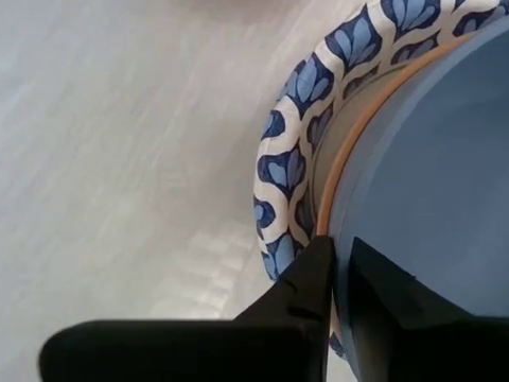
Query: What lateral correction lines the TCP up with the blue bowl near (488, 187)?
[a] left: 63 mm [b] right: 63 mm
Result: b
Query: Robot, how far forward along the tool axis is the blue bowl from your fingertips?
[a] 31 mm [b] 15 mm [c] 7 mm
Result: a
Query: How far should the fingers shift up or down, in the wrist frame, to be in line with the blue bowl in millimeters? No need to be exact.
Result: up: 10 mm
